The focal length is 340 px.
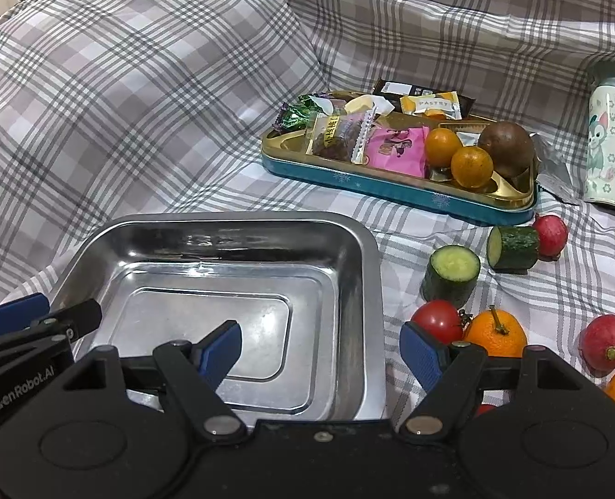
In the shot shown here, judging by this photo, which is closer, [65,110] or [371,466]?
[371,466]

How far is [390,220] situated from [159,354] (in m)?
0.247

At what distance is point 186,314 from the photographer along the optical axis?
0.801 feet

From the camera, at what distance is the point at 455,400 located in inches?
2.44

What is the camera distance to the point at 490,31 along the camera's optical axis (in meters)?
0.299

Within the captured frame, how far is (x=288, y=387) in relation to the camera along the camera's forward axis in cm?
19.8

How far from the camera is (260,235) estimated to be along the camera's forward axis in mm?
268

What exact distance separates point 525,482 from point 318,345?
18.5 centimetres

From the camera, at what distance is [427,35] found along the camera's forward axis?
365mm

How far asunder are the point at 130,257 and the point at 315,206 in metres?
0.181

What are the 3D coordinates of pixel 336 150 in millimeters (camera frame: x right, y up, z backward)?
(28, 98, -328)

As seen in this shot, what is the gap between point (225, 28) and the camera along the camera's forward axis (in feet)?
1.233

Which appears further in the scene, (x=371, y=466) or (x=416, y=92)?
(x=416, y=92)

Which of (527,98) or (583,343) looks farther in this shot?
(527,98)

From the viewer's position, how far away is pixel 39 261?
29.5 cm

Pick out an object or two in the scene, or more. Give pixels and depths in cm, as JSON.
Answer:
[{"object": "brown fruit", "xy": [507, 149], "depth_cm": 28.1}, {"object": "empty steel pan", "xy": [363, 272], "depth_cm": 21.7}, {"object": "red tomato", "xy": [438, 321], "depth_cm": 18.9}, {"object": "white patterned bottle", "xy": [608, 148], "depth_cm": 25.7}, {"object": "stem", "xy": [496, 321], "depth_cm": 17.7}]

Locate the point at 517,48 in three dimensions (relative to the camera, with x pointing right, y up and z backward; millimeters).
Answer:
(251, 244, -306)
